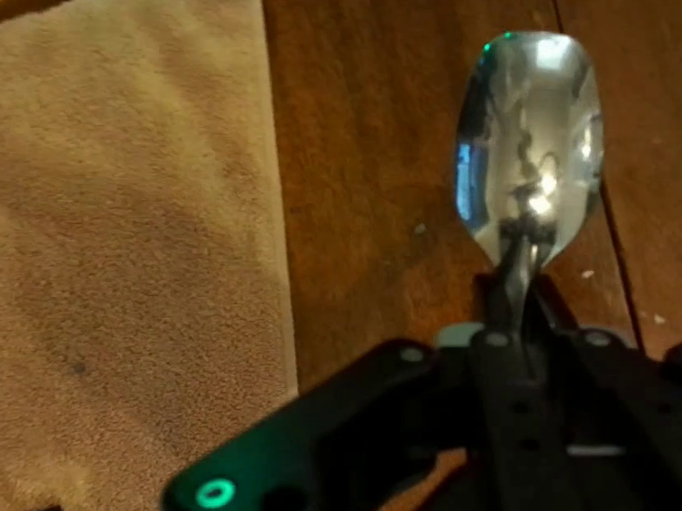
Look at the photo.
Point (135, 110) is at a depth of 13.2 inches.
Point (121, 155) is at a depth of 13.3 inches.
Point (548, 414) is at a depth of 3.7 inches.
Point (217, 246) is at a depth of 12.9 inches.
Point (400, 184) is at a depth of 12.2 inches.
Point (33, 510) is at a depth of 13.7 inches.
